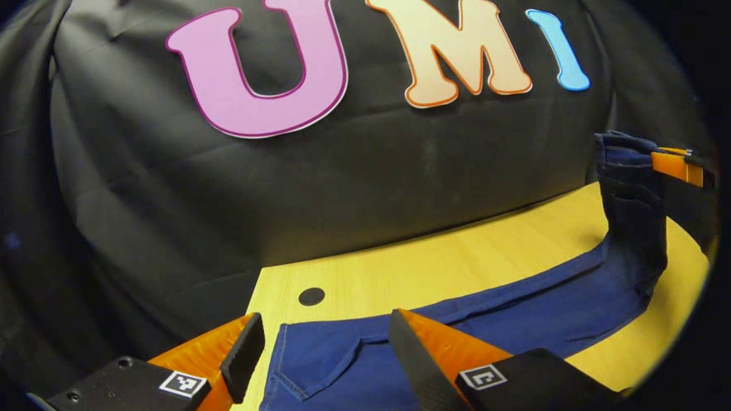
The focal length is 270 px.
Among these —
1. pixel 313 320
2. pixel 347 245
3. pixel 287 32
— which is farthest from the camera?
pixel 347 245

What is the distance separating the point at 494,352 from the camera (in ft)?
0.294

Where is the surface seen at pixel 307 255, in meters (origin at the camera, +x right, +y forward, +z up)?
(-0.131, 0.587, -0.132)

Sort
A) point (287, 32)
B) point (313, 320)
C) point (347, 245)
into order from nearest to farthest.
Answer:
point (287, 32)
point (313, 320)
point (347, 245)

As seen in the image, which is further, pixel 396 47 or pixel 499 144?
pixel 499 144

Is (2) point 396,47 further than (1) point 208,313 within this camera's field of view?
No

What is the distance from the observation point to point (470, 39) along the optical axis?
0.392m

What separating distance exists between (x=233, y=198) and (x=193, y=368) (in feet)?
1.501

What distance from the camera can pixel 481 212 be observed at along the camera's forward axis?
59.2 centimetres

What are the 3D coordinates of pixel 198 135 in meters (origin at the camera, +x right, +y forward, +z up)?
(-0.294, 0.390, 0.147)

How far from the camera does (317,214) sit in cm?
53.0

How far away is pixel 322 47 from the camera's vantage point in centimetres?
36.2

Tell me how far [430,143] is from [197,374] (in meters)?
0.505

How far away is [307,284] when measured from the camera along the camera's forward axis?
535mm

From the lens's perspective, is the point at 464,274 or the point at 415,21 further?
the point at 464,274

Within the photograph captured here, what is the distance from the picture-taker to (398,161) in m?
0.496

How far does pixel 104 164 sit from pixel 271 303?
0.513 meters

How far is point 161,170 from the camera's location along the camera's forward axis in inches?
15.92

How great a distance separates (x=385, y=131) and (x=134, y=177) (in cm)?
52.3

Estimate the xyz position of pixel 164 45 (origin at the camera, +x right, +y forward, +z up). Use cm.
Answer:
(-34.0, 28.4, 33.3)

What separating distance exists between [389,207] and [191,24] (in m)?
0.566

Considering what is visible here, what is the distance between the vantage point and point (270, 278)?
561 mm

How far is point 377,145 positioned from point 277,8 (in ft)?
1.105
